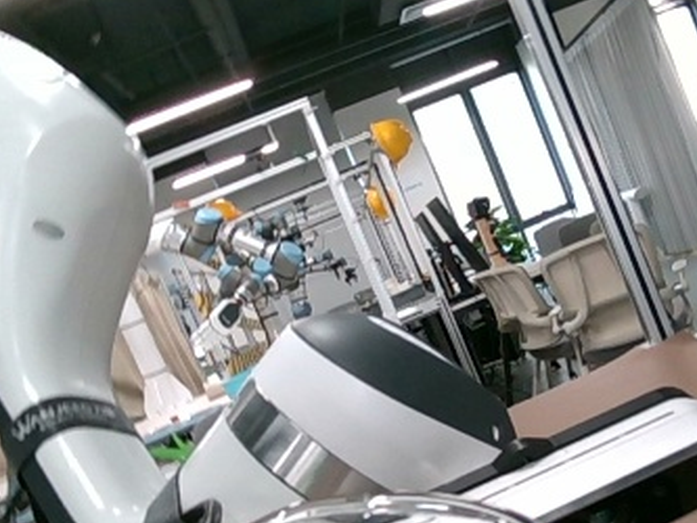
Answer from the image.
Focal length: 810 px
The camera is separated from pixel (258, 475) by 0.290 m.
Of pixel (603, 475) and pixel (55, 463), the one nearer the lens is pixel (603, 475).
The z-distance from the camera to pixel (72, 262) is 0.460 m.
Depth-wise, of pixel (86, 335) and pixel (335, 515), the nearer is pixel (335, 515).
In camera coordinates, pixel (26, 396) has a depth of 0.418 m.
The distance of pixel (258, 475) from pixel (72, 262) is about 0.219 m.
